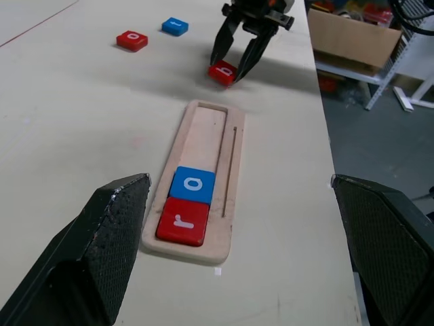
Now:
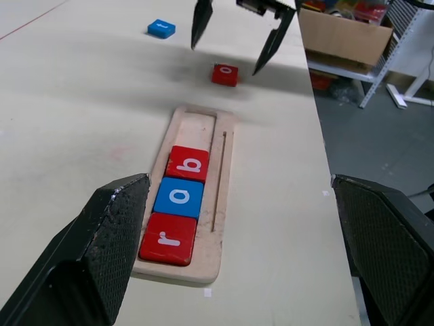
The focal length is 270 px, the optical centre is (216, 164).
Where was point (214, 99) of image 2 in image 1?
[225, 96]
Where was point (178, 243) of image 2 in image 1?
[191, 225]
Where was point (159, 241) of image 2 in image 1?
[175, 223]
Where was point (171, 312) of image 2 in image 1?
[185, 286]
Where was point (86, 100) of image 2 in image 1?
[105, 93]
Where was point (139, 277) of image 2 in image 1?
[155, 255]
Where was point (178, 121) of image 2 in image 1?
[191, 116]
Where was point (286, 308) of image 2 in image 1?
[289, 287]
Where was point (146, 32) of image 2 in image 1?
[160, 30]
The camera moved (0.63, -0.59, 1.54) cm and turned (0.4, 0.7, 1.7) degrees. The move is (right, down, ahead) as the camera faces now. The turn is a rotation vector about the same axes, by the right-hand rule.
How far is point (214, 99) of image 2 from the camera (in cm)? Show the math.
Same point in image 1: (225, 96)
Lens distortion: small
With the camera's turn undone = (225, 96) rotated by (-0.4, -0.7, -1.7) degrees = (220, 98)
Parallax in x = 220 - 214 = 6 px, too small to triangulate
Depth ≈ 30.1 cm
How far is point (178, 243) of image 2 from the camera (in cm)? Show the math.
Same point in image 1: (191, 225)
Lens distortion: small
With the camera's turn undone = (191, 225) rotated by (-0.4, -0.7, -1.7) degrees = (189, 228)
Parallax in y = 228 - 243 = -15 px
Pixels from centre = 228 - 164 = 64 px
Depth = (focal length * move down - pixels from centre * move ahead) / parallax = (270 * (-0.59) - 64 * 1.54) / (-15) = (-159.3 - 98.56) / (-15) = -257.86 / (-15) = 17.2 cm
